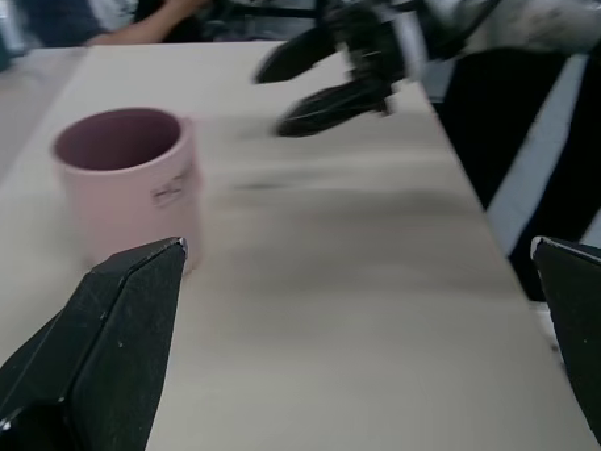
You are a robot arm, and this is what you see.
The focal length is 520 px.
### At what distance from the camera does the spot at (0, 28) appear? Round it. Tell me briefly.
Approximately 61 cm.

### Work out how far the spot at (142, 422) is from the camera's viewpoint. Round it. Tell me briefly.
8 cm from the camera.

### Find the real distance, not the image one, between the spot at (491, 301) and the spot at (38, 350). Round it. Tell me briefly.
Looks like 32 cm.

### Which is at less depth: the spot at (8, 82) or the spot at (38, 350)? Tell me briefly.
The spot at (38, 350) is nearer the lens.

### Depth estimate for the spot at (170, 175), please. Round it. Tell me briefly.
About 30 cm from the camera.

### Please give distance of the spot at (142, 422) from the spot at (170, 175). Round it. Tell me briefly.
Roughly 23 cm.

